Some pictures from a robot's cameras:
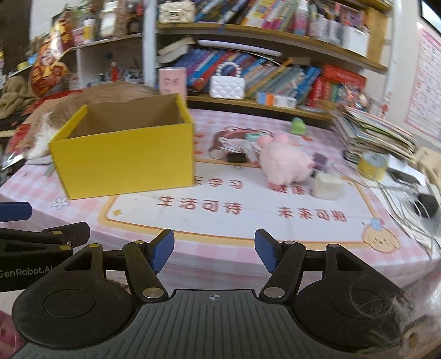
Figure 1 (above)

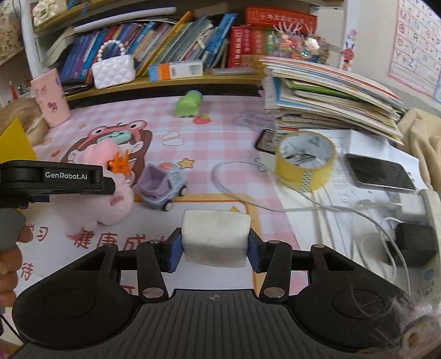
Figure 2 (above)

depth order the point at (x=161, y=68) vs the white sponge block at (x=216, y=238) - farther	point at (x=161, y=68)
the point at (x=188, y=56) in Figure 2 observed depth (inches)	19.9
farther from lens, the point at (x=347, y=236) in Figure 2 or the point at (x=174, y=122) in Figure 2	point at (x=174, y=122) in Figure 2
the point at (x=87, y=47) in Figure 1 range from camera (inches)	27.4
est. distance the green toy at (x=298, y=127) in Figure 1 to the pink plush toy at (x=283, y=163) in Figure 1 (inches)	12.2
